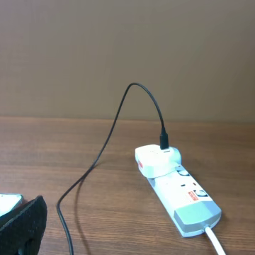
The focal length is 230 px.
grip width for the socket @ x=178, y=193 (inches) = 2.7
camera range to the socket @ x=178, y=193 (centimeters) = 34.4
